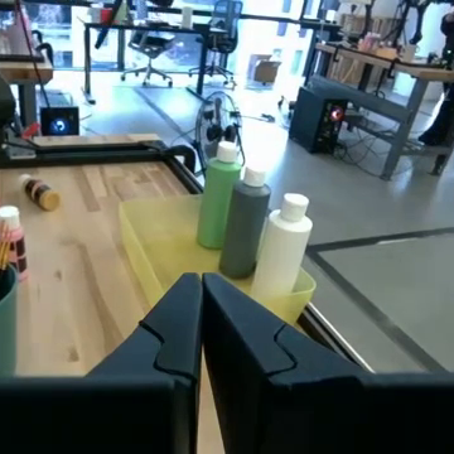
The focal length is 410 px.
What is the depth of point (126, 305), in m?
0.517
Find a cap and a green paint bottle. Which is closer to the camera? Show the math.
Cap: at (294, 203), depth ≈ 44.4 cm
Green paint bottle: at (225, 168), depth ≈ 58.2 cm
Comparison: 44.4 < 58.2
Closer to the camera: cap
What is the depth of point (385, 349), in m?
1.647
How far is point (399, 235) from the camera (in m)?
2.476
